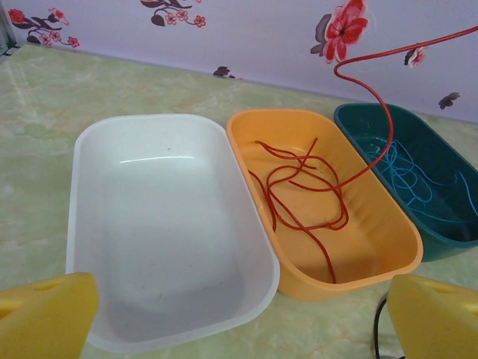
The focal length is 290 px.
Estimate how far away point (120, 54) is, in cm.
56.1
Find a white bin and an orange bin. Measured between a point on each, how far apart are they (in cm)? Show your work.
White bin: pixel (75, 186), depth ≈ 25.8 cm
Orange bin: pixel (388, 247), depth ≈ 32.4 cm
Gap across the image ≈ 31.9 cm
Depth gap = 32.4 − 25.8 = 6.6 cm
Total distance = √(gap across the image² + depth gap²) = √(31.9² + 6.6²) = 32.6 cm
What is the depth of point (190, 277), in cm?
28.9
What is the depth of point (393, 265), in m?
0.306
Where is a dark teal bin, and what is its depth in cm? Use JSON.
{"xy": [448, 240], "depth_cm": 29.4}
